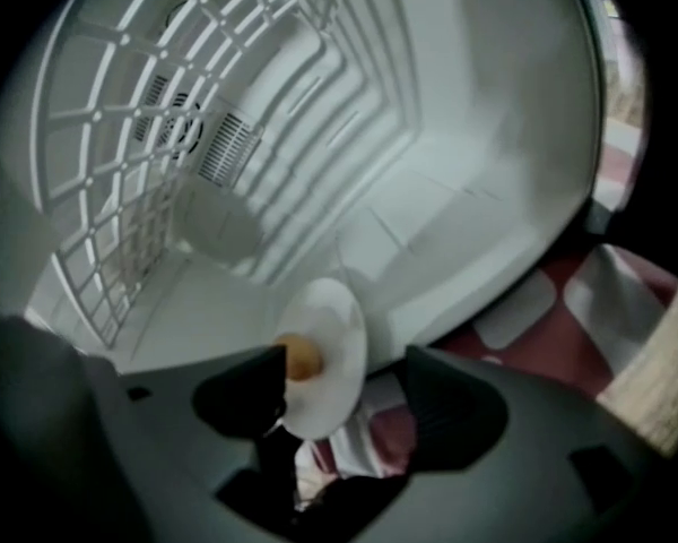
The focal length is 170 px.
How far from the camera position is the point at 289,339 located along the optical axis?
0.145m

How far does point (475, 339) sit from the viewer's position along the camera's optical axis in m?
0.109

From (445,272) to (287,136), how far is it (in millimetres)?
215

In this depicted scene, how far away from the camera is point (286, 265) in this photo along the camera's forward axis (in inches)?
11.43

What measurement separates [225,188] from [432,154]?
253mm

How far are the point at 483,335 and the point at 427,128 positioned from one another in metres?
0.211

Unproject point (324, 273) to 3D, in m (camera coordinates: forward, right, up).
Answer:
(0.209, -0.017, -0.002)

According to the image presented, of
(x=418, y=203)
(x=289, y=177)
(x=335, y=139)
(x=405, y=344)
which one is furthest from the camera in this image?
(x=289, y=177)

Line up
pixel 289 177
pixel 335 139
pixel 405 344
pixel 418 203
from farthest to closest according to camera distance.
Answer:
pixel 289 177
pixel 335 139
pixel 418 203
pixel 405 344

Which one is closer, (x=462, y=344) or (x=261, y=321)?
(x=462, y=344)

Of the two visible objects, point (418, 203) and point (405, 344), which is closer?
point (405, 344)

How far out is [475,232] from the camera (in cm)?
9.2

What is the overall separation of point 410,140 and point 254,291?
0.332m

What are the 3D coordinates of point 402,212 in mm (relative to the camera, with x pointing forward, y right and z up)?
(149, 60, 56)

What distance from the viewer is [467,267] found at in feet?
0.299

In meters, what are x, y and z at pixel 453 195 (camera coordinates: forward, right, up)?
(0.112, 0.090, 0.059)

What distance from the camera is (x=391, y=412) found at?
0.431ft

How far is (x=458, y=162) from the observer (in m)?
0.116

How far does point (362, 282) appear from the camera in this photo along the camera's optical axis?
0.156 metres

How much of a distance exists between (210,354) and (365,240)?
0.235 m

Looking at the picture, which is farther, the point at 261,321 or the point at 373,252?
the point at 261,321

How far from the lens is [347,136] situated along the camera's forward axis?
17.3 cm

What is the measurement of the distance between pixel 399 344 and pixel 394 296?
0.035 m
